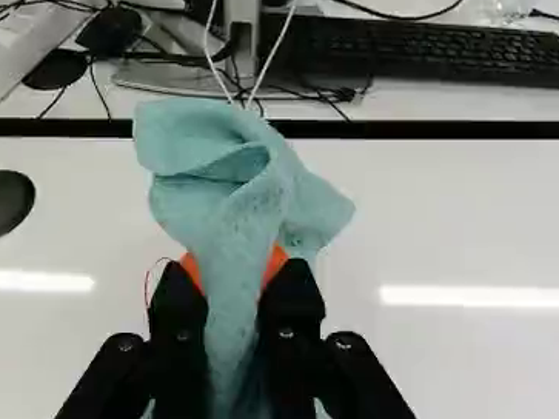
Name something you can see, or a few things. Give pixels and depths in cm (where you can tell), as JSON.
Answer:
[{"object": "keyboard", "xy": [433, 54], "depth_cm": 49.4}, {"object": "green towel", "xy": [225, 181]}]

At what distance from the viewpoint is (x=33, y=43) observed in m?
0.425

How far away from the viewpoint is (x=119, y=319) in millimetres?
300

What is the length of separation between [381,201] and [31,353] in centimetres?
35.0

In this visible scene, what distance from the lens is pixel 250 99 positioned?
0.443 m

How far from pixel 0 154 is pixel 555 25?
0.810 metres

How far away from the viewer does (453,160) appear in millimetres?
441

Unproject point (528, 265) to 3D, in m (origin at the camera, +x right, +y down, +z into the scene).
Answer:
(0.230, 0.051, 0.377)

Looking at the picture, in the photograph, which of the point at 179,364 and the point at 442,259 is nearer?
the point at 179,364

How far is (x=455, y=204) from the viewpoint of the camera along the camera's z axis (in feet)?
1.338

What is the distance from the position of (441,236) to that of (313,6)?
405 millimetres

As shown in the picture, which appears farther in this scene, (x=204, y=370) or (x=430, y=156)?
(x=430, y=156)

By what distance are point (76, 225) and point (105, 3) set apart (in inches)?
13.43

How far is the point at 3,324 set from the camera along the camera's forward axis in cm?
28.4

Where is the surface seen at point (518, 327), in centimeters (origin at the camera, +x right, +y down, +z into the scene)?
(19.9, 9.8, 34.4)

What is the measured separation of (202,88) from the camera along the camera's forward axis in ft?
1.477

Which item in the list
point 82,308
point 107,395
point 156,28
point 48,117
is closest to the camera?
point 107,395

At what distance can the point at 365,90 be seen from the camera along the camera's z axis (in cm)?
47.2
